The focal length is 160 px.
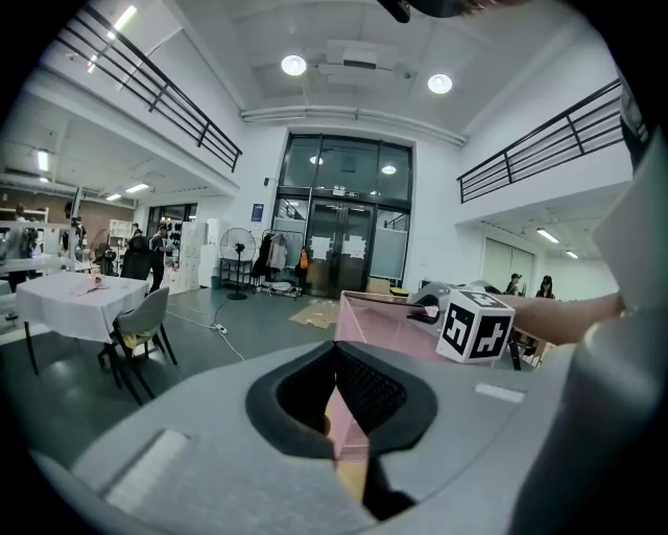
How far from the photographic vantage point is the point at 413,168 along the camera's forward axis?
356.6cm

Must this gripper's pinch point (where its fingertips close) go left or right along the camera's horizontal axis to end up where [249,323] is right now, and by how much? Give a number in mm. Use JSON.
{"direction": "left", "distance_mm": 1216}

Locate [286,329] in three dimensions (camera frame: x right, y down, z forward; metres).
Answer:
(-0.657, 0.925, 2.110)

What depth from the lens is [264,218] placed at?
358.8 centimetres

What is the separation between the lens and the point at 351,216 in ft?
12.45

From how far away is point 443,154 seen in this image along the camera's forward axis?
329.2cm

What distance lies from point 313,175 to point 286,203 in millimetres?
1038

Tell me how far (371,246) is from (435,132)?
12.040 feet

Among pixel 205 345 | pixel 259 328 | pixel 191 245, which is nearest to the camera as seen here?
pixel 205 345

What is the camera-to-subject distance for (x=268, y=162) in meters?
3.47

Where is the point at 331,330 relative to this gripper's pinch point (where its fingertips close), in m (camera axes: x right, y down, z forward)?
(-0.025, 0.933, 2.149)

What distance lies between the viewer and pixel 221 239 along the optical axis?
329.2 cm

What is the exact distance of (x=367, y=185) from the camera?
3.78 meters

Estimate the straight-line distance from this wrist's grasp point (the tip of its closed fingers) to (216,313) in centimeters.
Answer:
279.9

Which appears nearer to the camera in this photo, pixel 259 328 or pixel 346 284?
pixel 259 328

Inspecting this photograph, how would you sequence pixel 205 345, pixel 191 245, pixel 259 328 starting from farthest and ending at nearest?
1. pixel 191 245
2. pixel 259 328
3. pixel 205 345

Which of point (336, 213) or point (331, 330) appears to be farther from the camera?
point (336, 213)

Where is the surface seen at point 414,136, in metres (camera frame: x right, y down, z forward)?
(2.257, -3.534, 3.303)

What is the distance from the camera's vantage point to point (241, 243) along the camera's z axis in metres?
3.00

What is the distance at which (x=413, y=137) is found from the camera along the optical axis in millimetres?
3308

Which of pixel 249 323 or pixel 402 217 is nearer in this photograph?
pixel 249 323

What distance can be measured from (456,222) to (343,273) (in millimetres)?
3228

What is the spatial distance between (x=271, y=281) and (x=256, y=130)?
4358 millimetres

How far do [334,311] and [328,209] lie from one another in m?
2.44

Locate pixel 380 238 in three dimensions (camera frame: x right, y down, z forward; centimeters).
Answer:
(120.7, -66.5, 384.0)

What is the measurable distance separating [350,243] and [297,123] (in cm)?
361.9

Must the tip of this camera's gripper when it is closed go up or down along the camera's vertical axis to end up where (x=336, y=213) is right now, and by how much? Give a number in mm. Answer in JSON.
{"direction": "up", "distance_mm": 1333}
